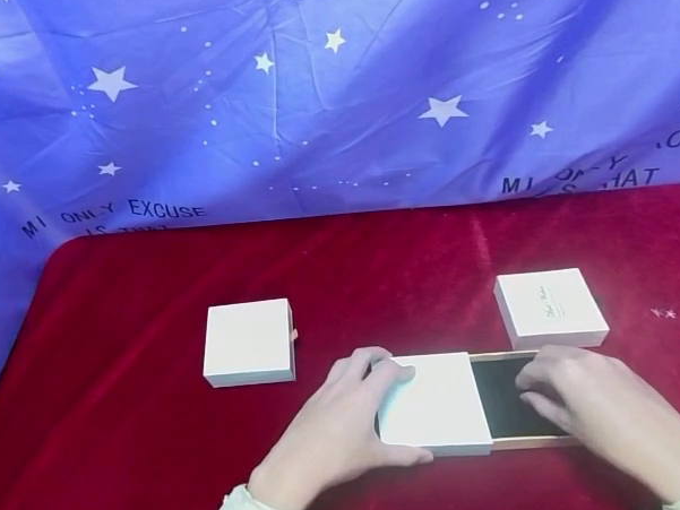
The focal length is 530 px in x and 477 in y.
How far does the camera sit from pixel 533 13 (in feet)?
1.45

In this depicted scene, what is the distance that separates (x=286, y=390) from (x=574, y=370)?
0.890 ft

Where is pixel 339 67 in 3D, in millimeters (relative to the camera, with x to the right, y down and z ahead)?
(-1, -184, 463)

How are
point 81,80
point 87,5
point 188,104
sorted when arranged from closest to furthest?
point 87,5 < point 81,80 < point 188,104

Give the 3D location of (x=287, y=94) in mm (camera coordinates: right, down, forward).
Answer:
(-52, -174, 507)

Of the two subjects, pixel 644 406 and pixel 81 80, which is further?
pixel 81 80

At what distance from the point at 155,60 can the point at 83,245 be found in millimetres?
360

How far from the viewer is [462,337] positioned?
1.886 feet

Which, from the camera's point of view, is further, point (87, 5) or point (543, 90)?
point (543, 90)

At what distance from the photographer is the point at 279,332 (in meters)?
0.56

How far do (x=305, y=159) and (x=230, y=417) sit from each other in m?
0.31

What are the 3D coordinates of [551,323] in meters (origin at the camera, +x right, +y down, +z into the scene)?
(0.196, 0.070, 0.543)

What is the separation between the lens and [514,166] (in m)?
0.61

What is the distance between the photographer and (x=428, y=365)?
1.725 ft

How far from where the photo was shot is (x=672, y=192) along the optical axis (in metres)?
0.68

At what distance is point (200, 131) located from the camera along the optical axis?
22.44 inches

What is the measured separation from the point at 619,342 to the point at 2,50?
658 mm

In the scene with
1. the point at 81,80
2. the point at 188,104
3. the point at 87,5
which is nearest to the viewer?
the point at 87,5

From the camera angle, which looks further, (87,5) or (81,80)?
(81,80)

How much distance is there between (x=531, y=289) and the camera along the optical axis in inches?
22.46

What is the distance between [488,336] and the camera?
0.57 m

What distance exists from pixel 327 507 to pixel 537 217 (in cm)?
42.9

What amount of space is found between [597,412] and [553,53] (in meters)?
0.33
